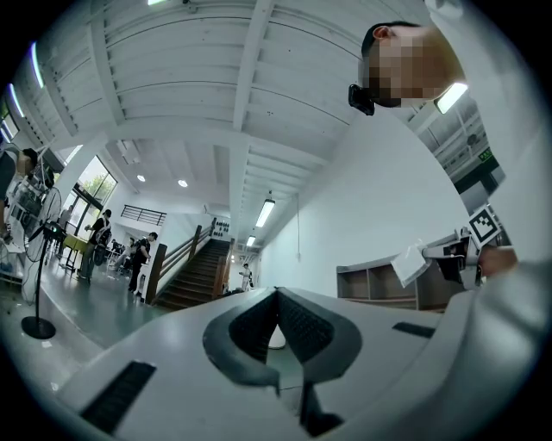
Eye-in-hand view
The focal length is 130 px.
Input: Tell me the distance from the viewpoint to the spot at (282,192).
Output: 2.56 m
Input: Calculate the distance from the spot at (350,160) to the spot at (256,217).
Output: 2.76 m
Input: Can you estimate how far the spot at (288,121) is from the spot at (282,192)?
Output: 1.39 m
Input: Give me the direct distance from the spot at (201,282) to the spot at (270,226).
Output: 2.55 m
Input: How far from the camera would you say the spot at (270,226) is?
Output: 3.97 m
